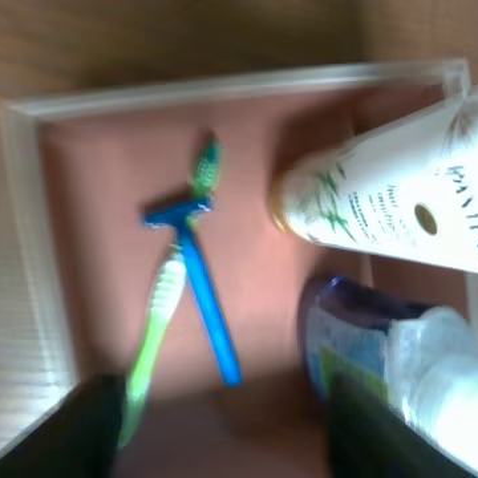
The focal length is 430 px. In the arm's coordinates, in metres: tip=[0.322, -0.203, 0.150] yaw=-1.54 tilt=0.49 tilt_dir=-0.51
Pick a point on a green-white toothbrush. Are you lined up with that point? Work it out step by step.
Green-white toothbrush: pixel (169, 286)
Where the gripper would land: (136, 286)
Gap right in the image ~ 0.020 m
Gap up in the image ~ -0.001 m
Image right, in the arm's axes = (cos(yaw), sin(yaw)) = (cos(-1.54), sin(-1.54)) = (0.031, -1.000)
Image up, in the arm's axes = (-sin(yaw), cos(yaw)) = (1.000, 0.031)
Move = gap right * image right + gap up * image up = 0.020 * (0.031, -1.000) + (-0.001) * (1.000, 0.031) = (0.000, -0.020) m
Goal = tip + move = (0.322, -0.203) + (0.000, -0.020) = (0.322, -0.223) m
Length of the move = sqrt(0.000**2 + (-0.020)**2) = 0.02000 m
Lined up (within 0.02 m)? 0.02000 >= 0.02, so no
